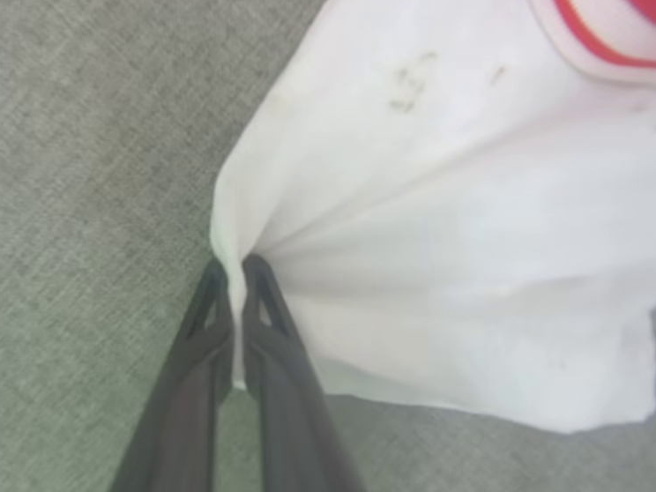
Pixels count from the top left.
> The white sleeve @ <470, 227> is how far from the camera?
0.100 m.
> Checking: how far is the point at <152, 244> from my camera right now?
0.092 m.
> Is the point at <478, 169> less than 0.2 m from the camera? (yes/no)
Yes.
> What is the Euclidean distance between the point at <152, 244> and the white sleeve @ <470, 227>?
0.070 m.
> How far off is the point at <453, 91> from whoever took this picture?
0.100 m.
> Can you tell how far the point at <514, 196> is from the camera?
0.101 m.
